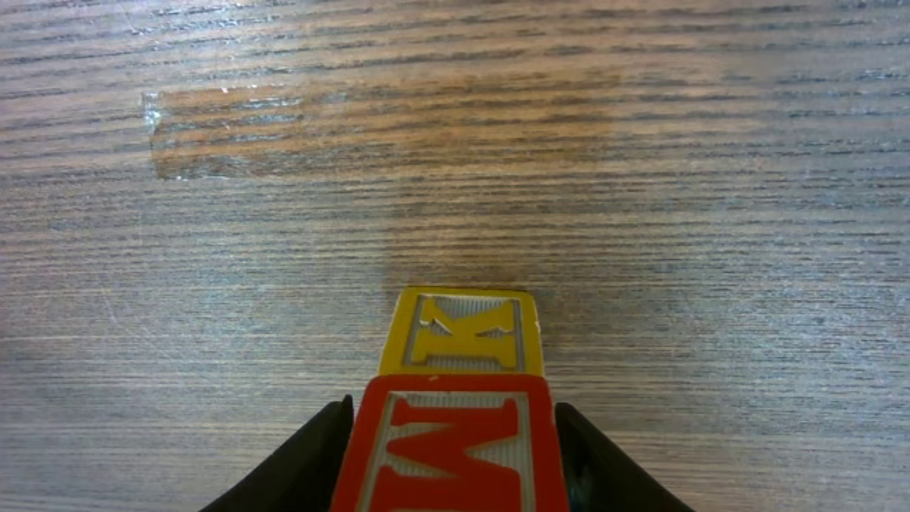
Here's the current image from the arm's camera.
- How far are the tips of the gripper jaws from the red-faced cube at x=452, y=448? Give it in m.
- 0.030 metres.
